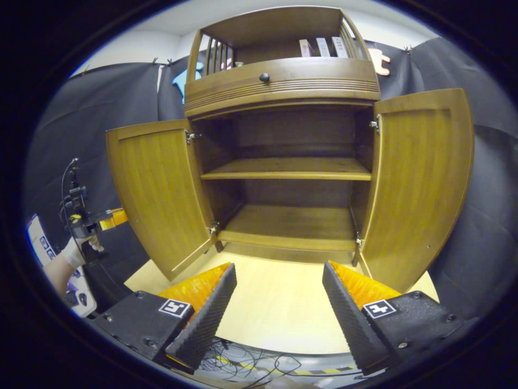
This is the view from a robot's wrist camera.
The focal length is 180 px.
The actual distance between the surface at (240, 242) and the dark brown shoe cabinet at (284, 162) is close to 13.7 in.
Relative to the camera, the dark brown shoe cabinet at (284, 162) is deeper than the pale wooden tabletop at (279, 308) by 5.7 in.
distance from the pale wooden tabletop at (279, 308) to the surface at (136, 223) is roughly 18.9 in
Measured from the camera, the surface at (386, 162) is 11.3 in away.
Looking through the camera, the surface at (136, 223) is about 13.0 in away.
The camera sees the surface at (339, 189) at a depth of 26.6 in.
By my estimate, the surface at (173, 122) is 15.4 in from the camera.
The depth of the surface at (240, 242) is 23.1 in.
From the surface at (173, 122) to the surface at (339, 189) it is 26.7 in.
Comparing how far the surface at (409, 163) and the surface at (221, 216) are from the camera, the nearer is the surface at (409, 163).
